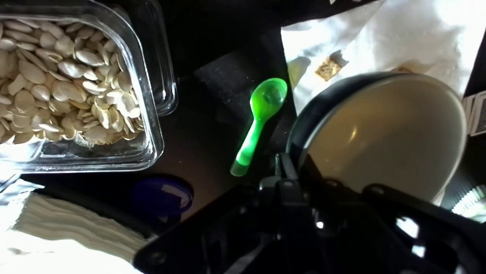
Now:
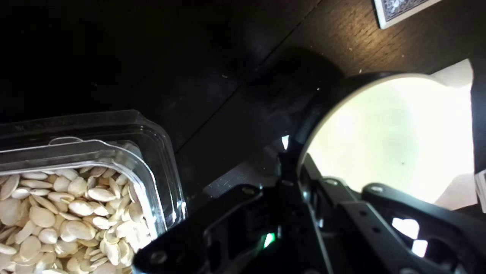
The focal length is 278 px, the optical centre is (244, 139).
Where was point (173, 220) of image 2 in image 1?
[163, 98]
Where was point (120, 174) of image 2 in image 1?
[108, 39]
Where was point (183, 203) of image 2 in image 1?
[174, 83]
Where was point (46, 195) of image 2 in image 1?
[33, 51]
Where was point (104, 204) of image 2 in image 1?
[94, 69]
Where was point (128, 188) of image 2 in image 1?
[116, 56]
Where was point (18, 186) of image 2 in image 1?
[3, 36]
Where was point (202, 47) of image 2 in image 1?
out of view
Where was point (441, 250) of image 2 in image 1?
on the gripper
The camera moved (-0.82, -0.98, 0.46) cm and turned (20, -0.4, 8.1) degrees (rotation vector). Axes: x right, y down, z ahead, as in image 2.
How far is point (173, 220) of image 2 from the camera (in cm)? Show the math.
In image 1: (163, 98)
Lens distortion: small
Without the rotation = (163, 98) rotated by (-20, 0.4, -8.1) degrees = (166, 208)
Shift in y = 208 - 220 = -12 px
Pixels from centre = 208 - 139 = 69 px
Depth = (focal length * move down - pixels from centre * move ahead) / shift = (278 * (-0.98) - 69 * 0.46) / (-12) = (-272.44 - 31.74) / (-12) = -304.18 / (-12) = 25.3 cm
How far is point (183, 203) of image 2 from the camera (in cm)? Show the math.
In image 1: (174, 83)
Lens distortion: small
Without the rotation = (174, 83) rotated by (-20, 0.4, -8.1) degrees = (176, 191)
Shift in y = 191 - 203 = -12 px
Pixels from centre = 191 - 139 = 52 px
Depth = (focal length * move down - pixels from centre * move ahead) / shift = (278 * (-0.98) - 52 * 0.46) / (-12) = (-272.44 - 23.92) / (-12) = -296.36 / (-12) = 24.7 cm
